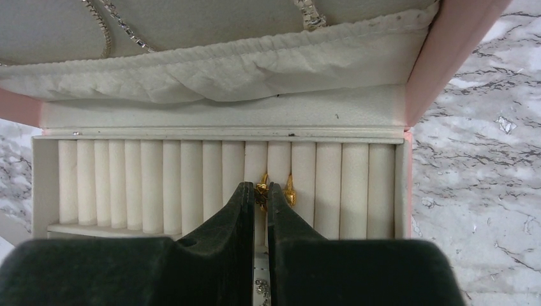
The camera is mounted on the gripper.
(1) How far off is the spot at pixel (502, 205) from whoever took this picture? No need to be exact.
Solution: About 179 mm.
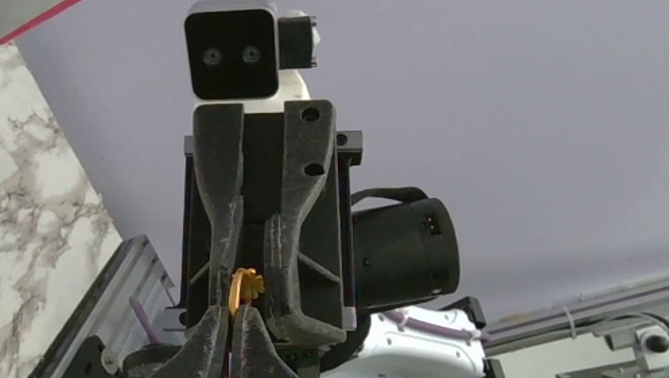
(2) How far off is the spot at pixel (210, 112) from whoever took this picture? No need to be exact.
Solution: About 245 mm.
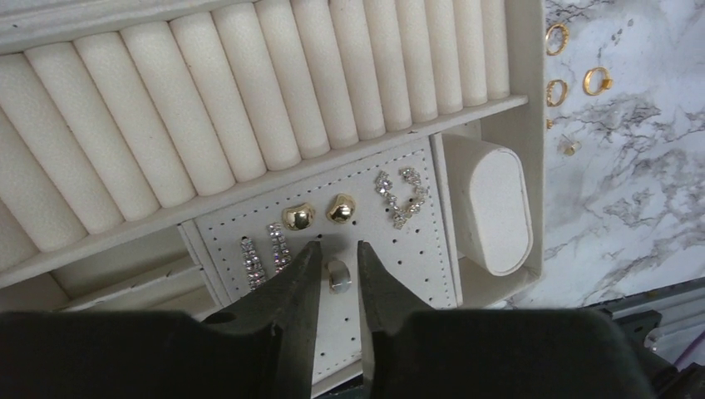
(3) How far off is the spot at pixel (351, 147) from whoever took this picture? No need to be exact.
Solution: About 148 mm.
